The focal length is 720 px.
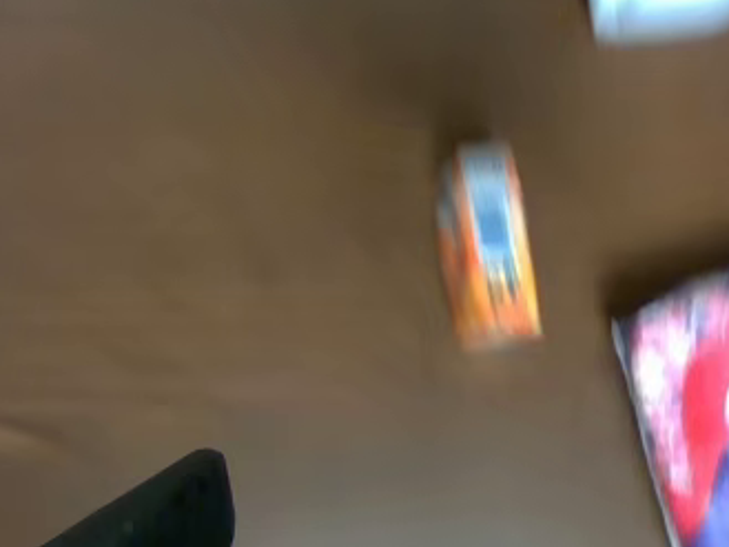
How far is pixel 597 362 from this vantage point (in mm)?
338

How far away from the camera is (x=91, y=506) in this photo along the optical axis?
0.342 meters

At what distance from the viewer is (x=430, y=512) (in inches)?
13.08

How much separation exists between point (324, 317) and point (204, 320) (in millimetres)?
55

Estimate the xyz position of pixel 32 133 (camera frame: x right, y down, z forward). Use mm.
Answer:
(-156, -68, 372)

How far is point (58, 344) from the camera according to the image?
355 millimetres

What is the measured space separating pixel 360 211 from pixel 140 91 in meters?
0.123

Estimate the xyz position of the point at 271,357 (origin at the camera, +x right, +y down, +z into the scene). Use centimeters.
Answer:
(-4.1, 3.8, 34.8)

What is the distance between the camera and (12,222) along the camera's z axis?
0.366 meters

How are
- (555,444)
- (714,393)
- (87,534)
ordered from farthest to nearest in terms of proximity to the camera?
(555,444), (714,393), (87,534)

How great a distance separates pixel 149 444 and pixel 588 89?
27.2 cm

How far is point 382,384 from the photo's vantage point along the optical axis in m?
0.343

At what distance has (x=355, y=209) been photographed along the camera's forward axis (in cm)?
35.7

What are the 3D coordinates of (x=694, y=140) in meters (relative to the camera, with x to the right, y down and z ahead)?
(0.173, -0.070, 0.352)

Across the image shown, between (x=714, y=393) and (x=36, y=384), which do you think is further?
(x=36, y=384)

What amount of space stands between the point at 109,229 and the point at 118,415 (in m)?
0.086

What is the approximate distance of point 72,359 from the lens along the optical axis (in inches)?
13.91

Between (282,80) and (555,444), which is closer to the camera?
(555,444)

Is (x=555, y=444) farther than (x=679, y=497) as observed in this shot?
Yes

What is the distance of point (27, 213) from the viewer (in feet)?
1.201

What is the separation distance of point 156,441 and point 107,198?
0.116m

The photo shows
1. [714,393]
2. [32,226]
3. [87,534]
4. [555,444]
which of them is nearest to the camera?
[87,534]

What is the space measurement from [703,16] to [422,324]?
224 millimetres
